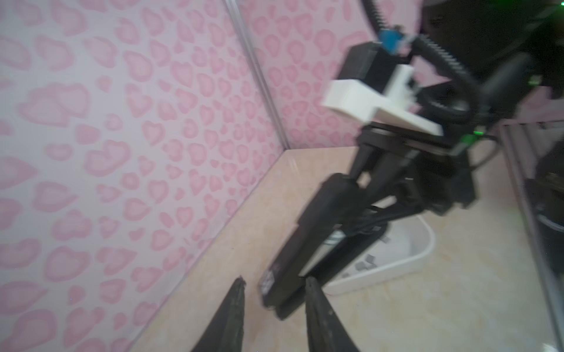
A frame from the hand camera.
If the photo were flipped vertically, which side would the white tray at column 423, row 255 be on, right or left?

Right.

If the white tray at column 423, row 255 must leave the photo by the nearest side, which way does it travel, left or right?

Right.

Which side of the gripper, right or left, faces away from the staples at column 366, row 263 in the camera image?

Left.

